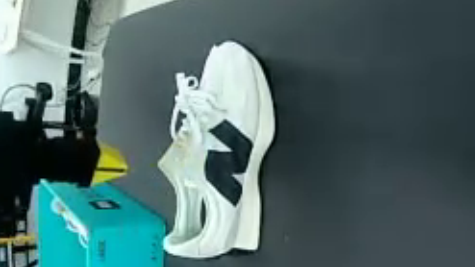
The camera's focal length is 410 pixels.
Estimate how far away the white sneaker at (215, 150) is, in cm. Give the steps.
True size ~ 28.4 cm
Edges: (200, 257), (231, 42)
Apparent size = sqrt((231 - 200)**2 + (257 - 42)**2) = 217 px
Depth = focal length * true size / apparent size = 410 * 28.4 / 217 = 53.7 cm
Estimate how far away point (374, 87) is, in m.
0.401
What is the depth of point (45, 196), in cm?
96.4
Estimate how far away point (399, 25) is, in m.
0.372
